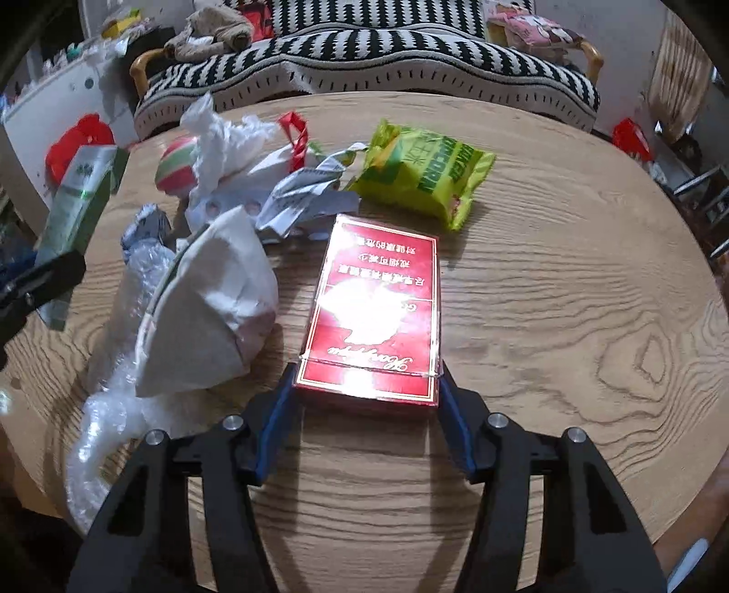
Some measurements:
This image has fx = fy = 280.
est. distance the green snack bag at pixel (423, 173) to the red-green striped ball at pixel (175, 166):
6.4 inches
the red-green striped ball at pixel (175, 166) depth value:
5.5 inches
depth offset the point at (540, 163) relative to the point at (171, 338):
5.6 inches
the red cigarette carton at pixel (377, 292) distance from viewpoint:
4.7 inches
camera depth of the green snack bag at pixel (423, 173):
5.8 inches
